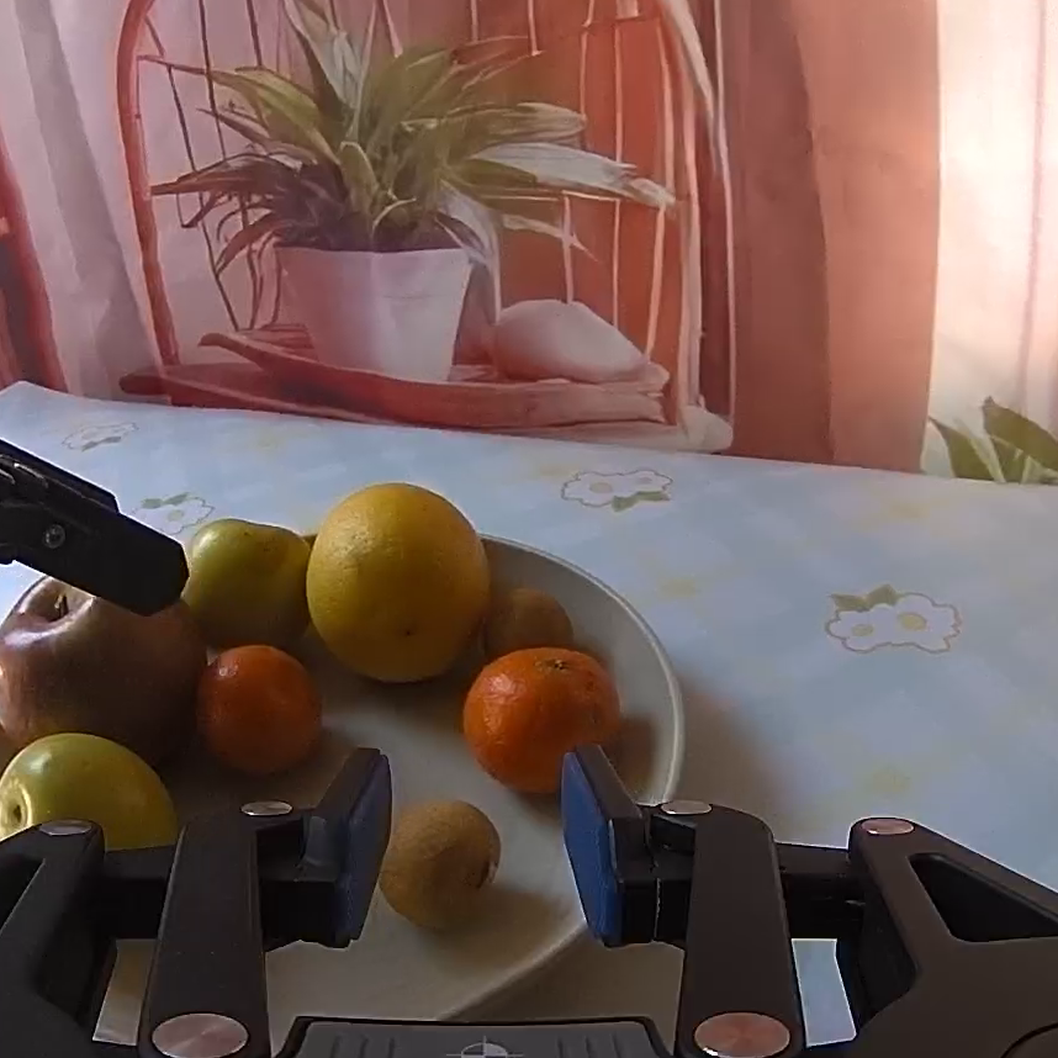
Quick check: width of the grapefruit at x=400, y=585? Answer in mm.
55 mm.
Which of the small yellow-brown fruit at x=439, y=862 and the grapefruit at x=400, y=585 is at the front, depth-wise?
The small yellow-brown fruit.
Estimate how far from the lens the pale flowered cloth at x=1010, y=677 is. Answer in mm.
253 mm.
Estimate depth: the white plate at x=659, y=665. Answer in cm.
24.4 cm.
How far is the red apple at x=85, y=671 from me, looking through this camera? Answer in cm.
23.2 cm.
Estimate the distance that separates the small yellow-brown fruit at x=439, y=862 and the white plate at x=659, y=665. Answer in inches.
3.3 in.
